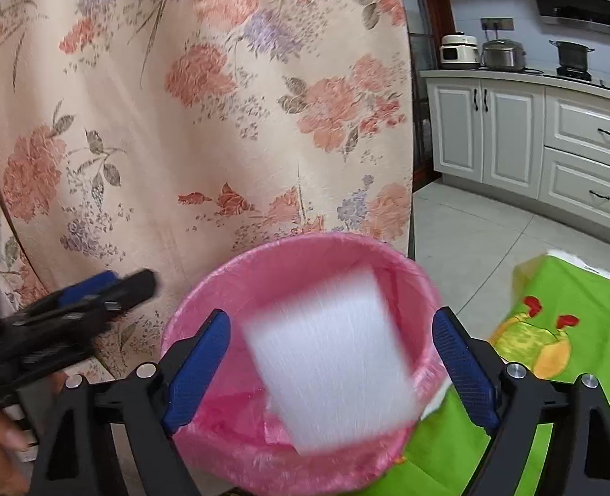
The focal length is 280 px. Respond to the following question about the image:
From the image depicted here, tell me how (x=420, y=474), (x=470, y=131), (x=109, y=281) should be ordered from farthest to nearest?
(x=470, y=131)
(x=109, y=281)
(x=420, y=474)

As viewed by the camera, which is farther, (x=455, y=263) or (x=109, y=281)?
(x=455, y=263)

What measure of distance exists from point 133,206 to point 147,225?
1.18 inches

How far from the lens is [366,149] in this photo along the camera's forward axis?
0.436 meters

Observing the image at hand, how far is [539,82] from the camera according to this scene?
2.734 feet

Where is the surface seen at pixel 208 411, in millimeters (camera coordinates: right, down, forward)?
(-95, 154, 227)

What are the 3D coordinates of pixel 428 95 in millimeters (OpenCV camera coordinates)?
(754, -951, 1470)

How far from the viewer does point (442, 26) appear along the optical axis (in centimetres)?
142.2

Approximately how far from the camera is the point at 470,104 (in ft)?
4.126

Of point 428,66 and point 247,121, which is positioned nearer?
point 247,121

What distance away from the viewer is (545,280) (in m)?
0.245

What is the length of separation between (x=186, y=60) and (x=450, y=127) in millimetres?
1674

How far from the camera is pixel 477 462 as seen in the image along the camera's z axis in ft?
0.448

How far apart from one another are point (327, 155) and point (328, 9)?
229mm

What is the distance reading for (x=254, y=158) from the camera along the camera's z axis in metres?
0.312

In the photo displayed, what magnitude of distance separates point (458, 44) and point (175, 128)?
178.6 centimetres

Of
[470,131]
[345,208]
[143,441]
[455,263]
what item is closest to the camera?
[143,441]

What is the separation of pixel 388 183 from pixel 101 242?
0.452m

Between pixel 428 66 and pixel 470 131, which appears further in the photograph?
pixel 428 66

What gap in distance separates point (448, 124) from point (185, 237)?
1.683 metres

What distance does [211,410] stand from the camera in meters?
0.232

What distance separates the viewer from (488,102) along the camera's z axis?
115.2cm

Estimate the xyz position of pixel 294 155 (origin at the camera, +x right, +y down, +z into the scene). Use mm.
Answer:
(-14, -119, 355)
